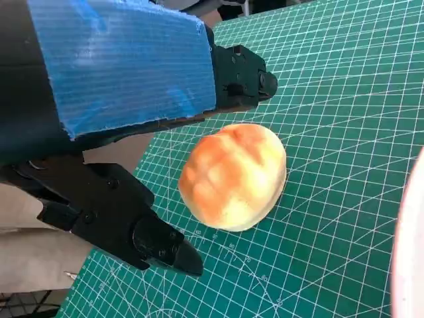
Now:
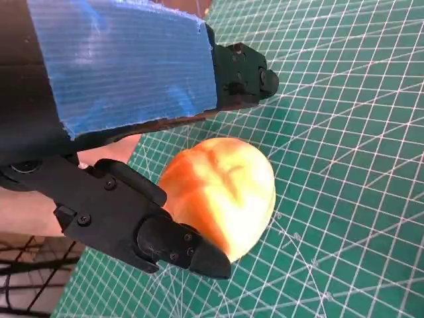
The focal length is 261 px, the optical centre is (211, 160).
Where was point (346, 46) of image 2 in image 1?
[300, 112]
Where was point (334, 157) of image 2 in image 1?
[293, 206]
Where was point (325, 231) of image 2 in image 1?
[287, 272]
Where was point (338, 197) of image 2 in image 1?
[297, 242]
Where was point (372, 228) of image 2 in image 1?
[325, 269]
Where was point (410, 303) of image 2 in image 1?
out of view
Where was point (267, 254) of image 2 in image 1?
[239, 296]
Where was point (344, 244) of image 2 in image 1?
[303, 284]
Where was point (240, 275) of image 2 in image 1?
[215, 317]
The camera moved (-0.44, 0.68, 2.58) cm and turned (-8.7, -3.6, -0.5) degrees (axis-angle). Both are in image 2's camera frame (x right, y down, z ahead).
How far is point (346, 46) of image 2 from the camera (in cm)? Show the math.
Same point in image 1: (300, 112)
Lens distortion: small
Without the rotation = (300, 112) rotated by (8.7, 3.6, 0.5) degrees = (324, 69)
Disparity in y = 69 − 46 = 23 px
Pixels from centre = 69 − 160 = -91 px
Depth = (focal length × move down − pixels from centre × move ahead) / disparity = (261 × 0.68 − (-91) × 2.58) / 23 = (177.48 − (-234.78)) / 23 = 412.26 / 23 = 17.9 cm
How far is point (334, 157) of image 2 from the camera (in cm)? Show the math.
Same point in image 1: (293, 206)
Lens distortion: small
Without the rotation = (293, 206) rotated by (8.7, 3.6, 0.5) degrees = (310, 167)
Disparity in x = 310 − 334 = -24 px
Pixels from centre = 310 − 211 = 99 px
Depth = (focal length × move right − pixels from centre × move ahead) / disparity = (261 × (-0.44) − 99 × 2.58) / (-24) = (-114.84 − 255.42) / (-24) = -370.26 / (-24) = 15.4 cm
